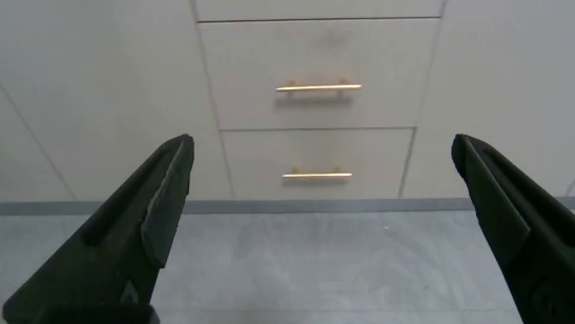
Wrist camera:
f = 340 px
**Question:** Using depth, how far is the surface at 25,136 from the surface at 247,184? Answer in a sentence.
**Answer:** The real-world distance between the surface at 25,136 and the surface at 247,184 is approximately 498 mm.

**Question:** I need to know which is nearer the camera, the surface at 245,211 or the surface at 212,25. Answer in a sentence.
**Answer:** Comparing the surface at 245,211 with the surface at 212,25, the nearer to the camera is the surface at 212,25.

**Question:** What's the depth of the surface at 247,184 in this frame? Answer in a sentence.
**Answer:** Seen from the camera, the surface at 247,184 lies at a depth of 849 mm.

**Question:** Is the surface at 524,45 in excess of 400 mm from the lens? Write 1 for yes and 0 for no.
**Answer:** 1

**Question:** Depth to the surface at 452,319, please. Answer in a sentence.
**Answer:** Relative to the camera, the surface at 452,319 sits at a depth of 677 mm.

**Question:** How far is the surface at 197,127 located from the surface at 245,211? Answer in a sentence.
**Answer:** A straight line from the surface at 197,127 to the surface at 245,211 would be 294 mm long.

